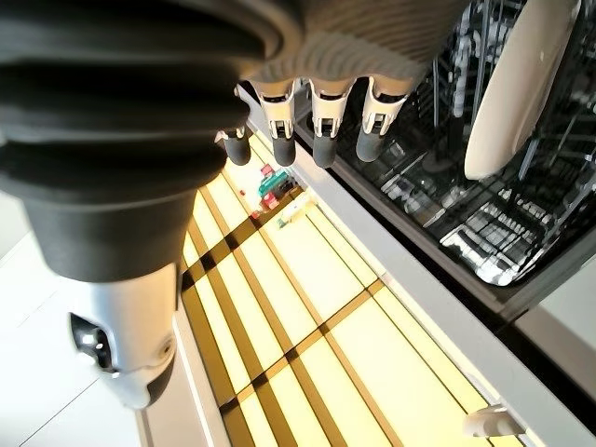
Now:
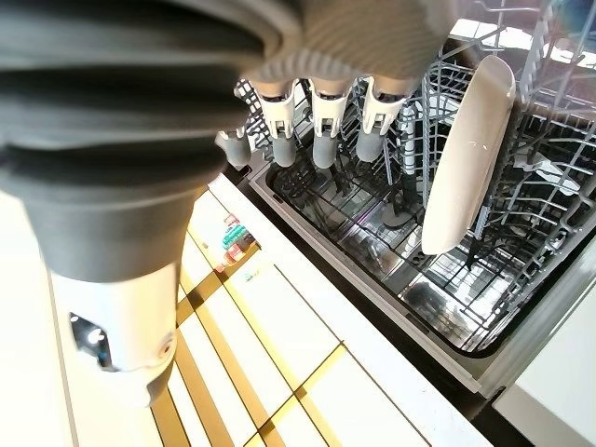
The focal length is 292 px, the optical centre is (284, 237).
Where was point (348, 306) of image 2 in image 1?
[381, 232]
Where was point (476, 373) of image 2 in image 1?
[501, 298]
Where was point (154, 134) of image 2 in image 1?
on the gripper
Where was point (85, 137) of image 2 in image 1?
on the gripper
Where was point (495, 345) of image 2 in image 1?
[526, 275]
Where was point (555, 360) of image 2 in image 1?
[584, 285]
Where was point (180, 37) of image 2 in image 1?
on the gripper
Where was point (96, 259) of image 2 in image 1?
on the gripper
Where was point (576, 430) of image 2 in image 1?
[595, 349]
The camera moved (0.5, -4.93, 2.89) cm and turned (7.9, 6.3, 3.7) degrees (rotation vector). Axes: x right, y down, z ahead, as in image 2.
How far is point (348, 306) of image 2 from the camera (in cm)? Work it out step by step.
Same point in image 1: (381, 232)
Lens distortion: small
With the camera's turn undone = (381, 232) rotated by (-7.9, -6.3, -3.7) degrees = (348, 267)
Parallax in y = 267 - 306 = -39 px
Pixels from centre = 267 - 237 = 30 px
Depth = (focal length * move down - pixels from centre * move ahead) / parallax = (292 * (-4.93) - 30 * 2.89) / (-39) = (-1439.56 - 86.7) / (-39) = -1526.26 / (-39) = 39.1 cm
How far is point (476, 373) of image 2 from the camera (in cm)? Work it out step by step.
Same point in image 1: (501, 298)
Lens distortion: small
With the camera's turn undone = (501, 298) rotated by (-7.9, -6.3, -3.7) degrees = (466, 323)
Parallax in y = 323 - 373 = -50 px
Pixels from centre = 323 - 237 = 86 px
Depth = (focal length * move down - pixels from centre * move ahead) / parallax = (292 * (-4.93) - 86 * 2.89) / (-50) = (-1439.56 - 248.54) / (-50) = -1688.1 / (-50) = 33.8 cm
